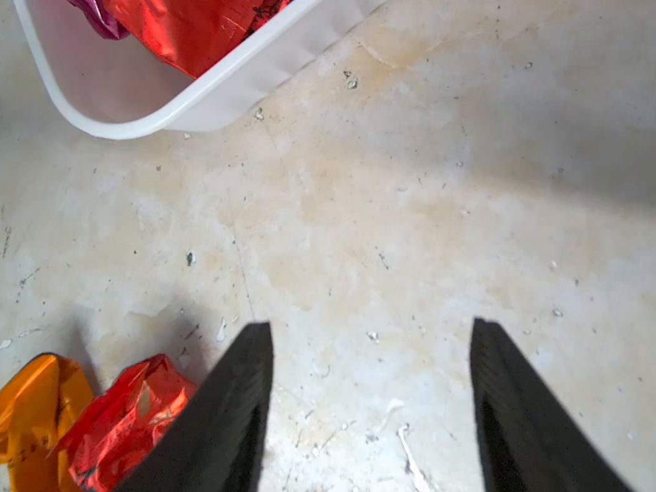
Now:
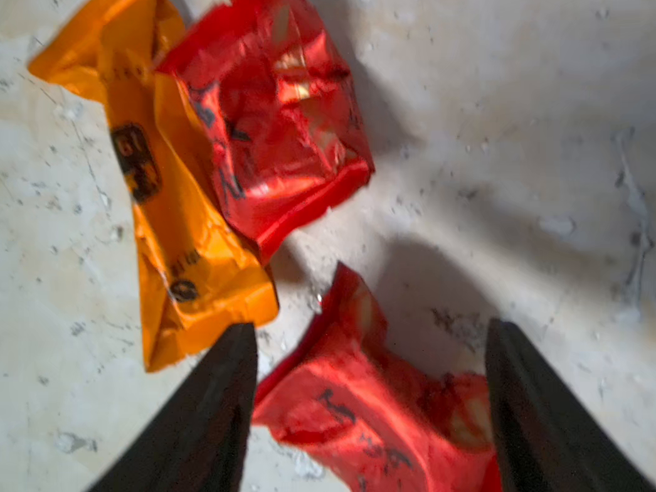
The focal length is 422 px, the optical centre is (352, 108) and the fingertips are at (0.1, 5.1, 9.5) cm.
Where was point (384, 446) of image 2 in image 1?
out of view
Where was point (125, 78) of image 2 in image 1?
[32, 454]
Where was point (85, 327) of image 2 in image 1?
out of view
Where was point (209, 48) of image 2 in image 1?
[92, 436]
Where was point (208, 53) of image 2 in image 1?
[91, 440]
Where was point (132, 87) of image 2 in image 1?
[38, 460]
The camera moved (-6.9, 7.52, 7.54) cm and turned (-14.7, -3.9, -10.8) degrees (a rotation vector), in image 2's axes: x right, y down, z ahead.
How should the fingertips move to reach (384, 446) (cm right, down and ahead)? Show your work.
Match in image 1: out of view, so can't triangulate
Depth ≈ 12.0 cm
Right of the camera ≈ 0.9 cm
Down from the camera ≈ 9.0 cm
Offset = (right, down, depth) - fingertips = (0.9, 9.0, 12.0) - (0.1, 5.1, 9.5) = (0.8, 3.9, 2.5) cm
Between the fingers? no
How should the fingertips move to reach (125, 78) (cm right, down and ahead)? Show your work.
Match in image 1: (32, 454)
Lens distortion: small, but non-square pixels can throw off triangulation
Depth ≈ 15.5 cm
Right of the camera = (x - centre x) * depth / focal length = (125 - 352) * 15.5 / 422 = -8.3 cm
Down from the camera = (y - centre y) * depth / focal length = (78 - 108) * 15.5 / 422 = -1.1 cm
Offset = (right, down, depth) - fingertips = (-8.3, -1.1, 15.5) - (0.1, 5.1, 9.5) = (-8.4, -6.2, 6.0) cm
Between the fingers? no
